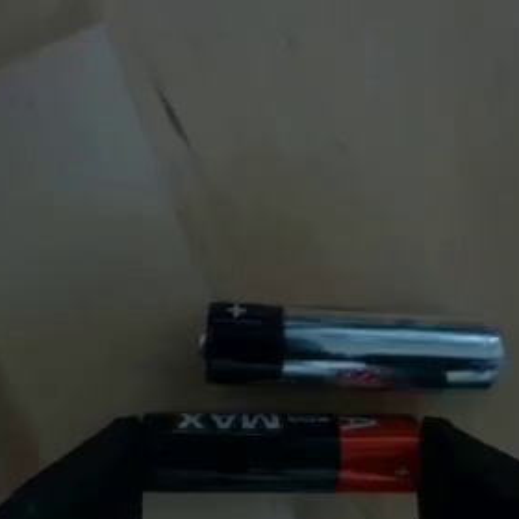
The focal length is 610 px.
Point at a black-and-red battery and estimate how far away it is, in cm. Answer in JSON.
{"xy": [282, 455], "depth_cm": 10.1}
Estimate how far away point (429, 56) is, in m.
0.10
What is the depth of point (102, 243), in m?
0.11
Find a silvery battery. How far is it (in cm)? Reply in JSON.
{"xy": [356, 347], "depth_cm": 9.8}
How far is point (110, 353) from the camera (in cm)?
11.1
